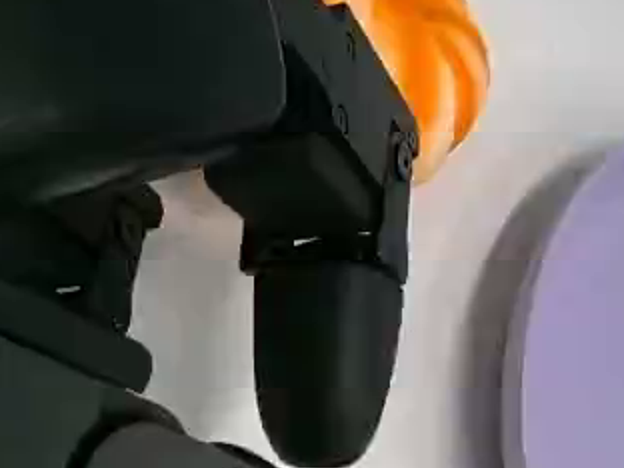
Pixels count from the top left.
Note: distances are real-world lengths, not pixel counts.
Based on this photo, what's the distance between pixel [543, 351] and pixel [419, 69]? Answer: 10 centimetres
Depth reading at pixel [221, 209]? Answer: 20 centimetres
Could you estimate how far pixel [419, 69] is from the camera? Answer: 20 centimetres
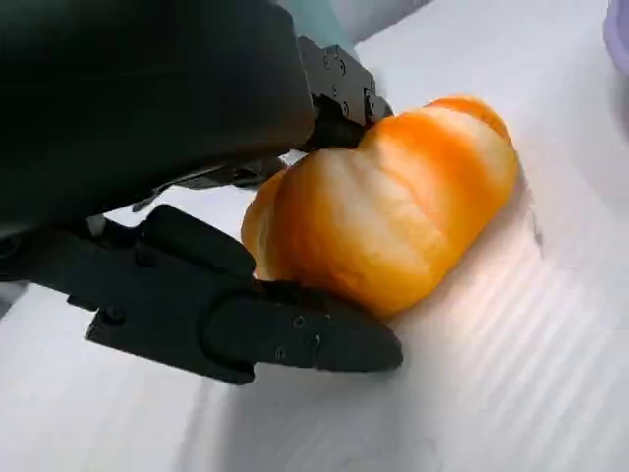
Based on this photo, what's the distance between pixel [397, 267] and pixel [582, 392]? Answer: 5 centimetres
Depth reading at pixel [320, 444]? Answer: 12 centimetres
Could you estimate how far pixel [582, 392] is from the camera? Answer: 9 centimetres
